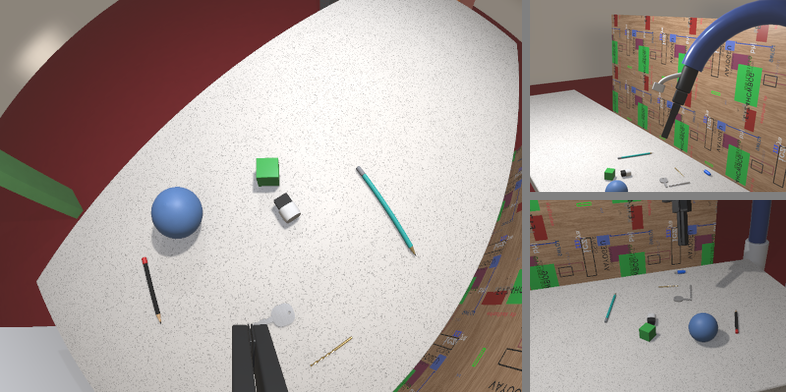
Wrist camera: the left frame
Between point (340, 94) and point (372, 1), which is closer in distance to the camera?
point (340, 94)

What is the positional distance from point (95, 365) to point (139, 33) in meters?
2.764

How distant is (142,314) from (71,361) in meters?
0.423

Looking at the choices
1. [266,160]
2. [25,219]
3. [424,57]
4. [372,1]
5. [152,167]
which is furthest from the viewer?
[25,219]

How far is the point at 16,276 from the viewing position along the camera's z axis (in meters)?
1.134

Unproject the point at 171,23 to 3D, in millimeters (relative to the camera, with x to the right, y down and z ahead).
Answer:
(-793, -1706, 1895)

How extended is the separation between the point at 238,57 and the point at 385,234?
1619mm

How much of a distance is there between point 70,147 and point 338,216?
197.3 cm

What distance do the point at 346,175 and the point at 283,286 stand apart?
0.170 m

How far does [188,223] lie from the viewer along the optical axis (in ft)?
0.907

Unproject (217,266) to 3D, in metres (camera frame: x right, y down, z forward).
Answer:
(-0.055, 0.090, 0.302)

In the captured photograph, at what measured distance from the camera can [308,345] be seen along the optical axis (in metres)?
0.255

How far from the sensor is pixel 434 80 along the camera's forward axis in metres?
0.383

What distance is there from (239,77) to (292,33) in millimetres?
181

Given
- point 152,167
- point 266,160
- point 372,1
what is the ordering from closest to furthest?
point 266,160
point 152,167
point 372,1

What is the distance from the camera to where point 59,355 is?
0.375m

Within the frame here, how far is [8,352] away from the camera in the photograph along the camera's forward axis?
0.242 m

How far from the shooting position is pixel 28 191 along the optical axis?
84.4 centimetres

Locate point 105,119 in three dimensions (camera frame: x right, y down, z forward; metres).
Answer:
(-1.109, -0.596, 1.500)

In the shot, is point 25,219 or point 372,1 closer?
point 372,1

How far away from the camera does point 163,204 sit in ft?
0.880

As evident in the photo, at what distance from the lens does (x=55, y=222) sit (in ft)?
4.074

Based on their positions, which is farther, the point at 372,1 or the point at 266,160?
the point at 372,1
